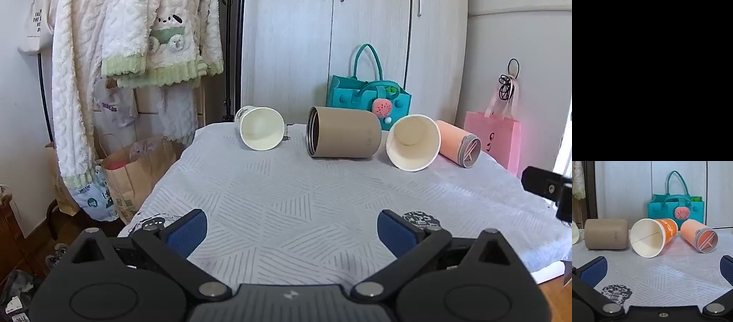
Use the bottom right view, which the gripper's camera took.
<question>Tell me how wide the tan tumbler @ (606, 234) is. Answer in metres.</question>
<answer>0.074 m</answer>
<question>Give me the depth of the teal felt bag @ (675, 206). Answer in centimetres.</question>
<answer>88.9 cm</answer>
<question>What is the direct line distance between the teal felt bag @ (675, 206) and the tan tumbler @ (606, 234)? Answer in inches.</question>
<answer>21.5 in</answer>
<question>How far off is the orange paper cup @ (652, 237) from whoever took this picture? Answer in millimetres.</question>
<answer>398 mm</answer>
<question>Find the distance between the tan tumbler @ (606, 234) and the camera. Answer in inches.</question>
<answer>15.3 in</answer>
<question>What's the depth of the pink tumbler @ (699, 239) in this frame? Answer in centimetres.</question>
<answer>39.3 cm</answer>
